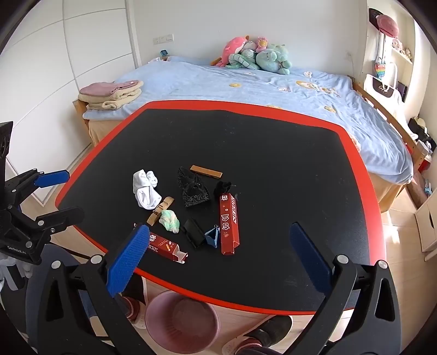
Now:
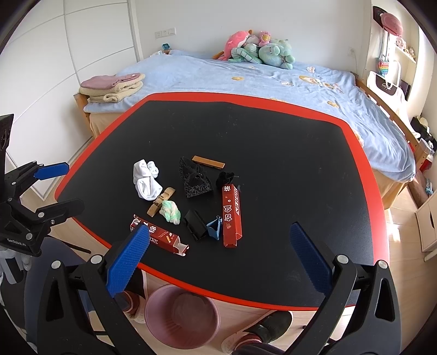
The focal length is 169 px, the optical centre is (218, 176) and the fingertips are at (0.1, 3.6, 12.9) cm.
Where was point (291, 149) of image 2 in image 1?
[288, 157]
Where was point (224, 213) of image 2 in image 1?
[222, 222]
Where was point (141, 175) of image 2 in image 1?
[141, 185]
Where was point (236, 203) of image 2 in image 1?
[234, 212]
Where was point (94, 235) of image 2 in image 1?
[95, 242]
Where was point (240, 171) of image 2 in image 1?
[237, 180]
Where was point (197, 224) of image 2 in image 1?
[195, 232]
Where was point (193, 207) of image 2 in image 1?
[191, 216]
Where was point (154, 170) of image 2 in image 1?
[153, 180]
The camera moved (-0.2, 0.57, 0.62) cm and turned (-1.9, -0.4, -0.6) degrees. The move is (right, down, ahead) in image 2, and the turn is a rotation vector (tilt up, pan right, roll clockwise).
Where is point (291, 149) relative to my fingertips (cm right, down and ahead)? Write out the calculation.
Match in image 1: (288, 157)
Lens distortion: small
With the camera's turn undone = (288, 157) rotated by (1.9, 0.4, 0.6) degrees = (290, 152)
Disparity in y = 152 - 149 = 3 px, too small to triangulate
Depth by eye ≈ 31.9 cm
Right of the camera ≈ 15.0 cm
Down from the camera ≈ -5.6 cm
From the fingertips = (right, down, depth) - fingertips = (15.0, -5.6, 31.9) - (0.1, 3.6, 12.9) = (14.9, -9.2, 19.0) cm
Between the fingers? no
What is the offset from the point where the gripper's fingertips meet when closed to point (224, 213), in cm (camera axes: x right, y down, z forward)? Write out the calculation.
Match in image 1: (222, 222)
Lens distortion: small
With the camera's turn undone = (222, 222) rotated by (1.9, 0.4, 0.6) degrees = (223, 216)
Disparity in y = 216 - 213 = 3 px, too small to triangulate
Depth by eye ≈ 22.1 cm
Right of the camera = (x - centre x) * depth / focal length = (224 - 218) * 22.1 / 169 = 0.8 cm
Down from the camera = (y - centre y) * depth / focal length = (213 - 176) * 22.1 / 169 = 4.8 cm
From the fingertips = (right, down, depth) - fingertips = (0.8, 4.8, 22.1) - (0.1, 3.6, 12.9) = (0.7, 1.2, 9.2) cm
Between the fingers? no
